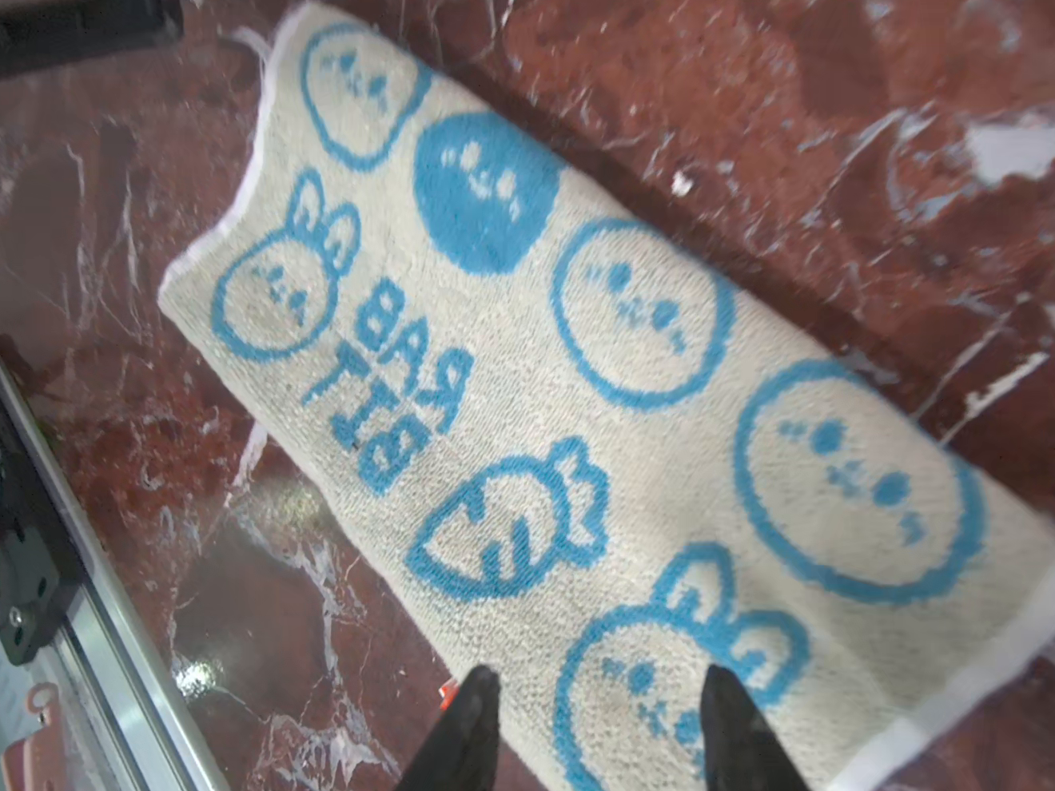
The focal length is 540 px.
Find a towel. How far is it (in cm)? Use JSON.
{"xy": [594, 414], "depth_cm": 14.9}
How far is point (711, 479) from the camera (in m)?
0.132
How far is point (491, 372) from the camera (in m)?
0.164
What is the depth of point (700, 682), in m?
0.135
